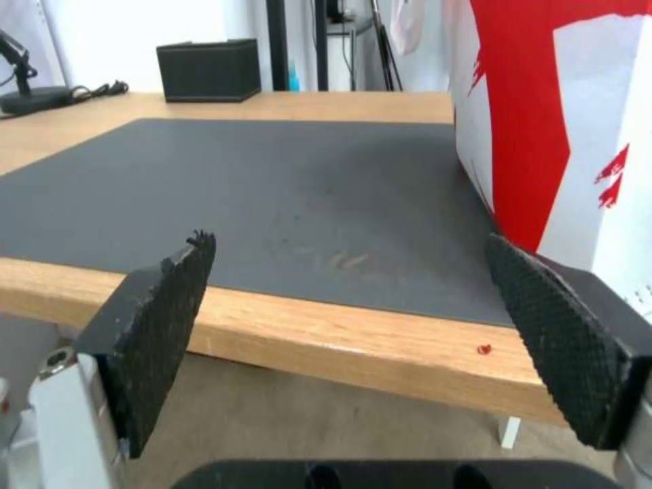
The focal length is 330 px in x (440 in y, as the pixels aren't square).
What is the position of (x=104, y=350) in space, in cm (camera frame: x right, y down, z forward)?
(-4.8, 1.8, 7.1)

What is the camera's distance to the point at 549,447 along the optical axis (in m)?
0.96

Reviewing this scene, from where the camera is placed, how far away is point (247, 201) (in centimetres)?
36.1

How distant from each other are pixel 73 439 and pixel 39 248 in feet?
1.10

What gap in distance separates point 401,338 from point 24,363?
136.3 cm

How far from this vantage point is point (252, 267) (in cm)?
27.1

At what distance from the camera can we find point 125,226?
13.07 inches

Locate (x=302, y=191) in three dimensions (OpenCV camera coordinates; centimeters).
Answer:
(-2.6, -4.0, 37.2)

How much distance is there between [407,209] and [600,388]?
0.860 feet

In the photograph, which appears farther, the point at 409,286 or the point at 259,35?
the point at 259,35

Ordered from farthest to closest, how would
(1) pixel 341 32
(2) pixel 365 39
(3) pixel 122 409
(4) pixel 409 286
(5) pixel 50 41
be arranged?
(2) pixel 365 39
(1) pixel 341 32
(5) pixel 50 41
(4) pixel 409 286
(3) pixel 122 409

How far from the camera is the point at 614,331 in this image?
74mm

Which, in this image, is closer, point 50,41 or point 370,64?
point 50,41

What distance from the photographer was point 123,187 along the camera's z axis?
1.335 feet

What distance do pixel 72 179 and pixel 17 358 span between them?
0.95 m

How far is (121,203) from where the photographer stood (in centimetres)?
37.3

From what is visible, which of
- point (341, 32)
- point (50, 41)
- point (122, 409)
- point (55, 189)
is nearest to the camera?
point (122, 409)

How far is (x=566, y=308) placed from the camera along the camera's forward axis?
0.08m

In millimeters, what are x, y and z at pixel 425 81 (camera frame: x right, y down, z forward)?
(823, -973, 2730)

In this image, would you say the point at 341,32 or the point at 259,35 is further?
the point at 341,32

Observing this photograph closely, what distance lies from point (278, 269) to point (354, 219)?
0.300 feet

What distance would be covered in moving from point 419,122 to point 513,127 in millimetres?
359

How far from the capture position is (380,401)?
110.5 cm
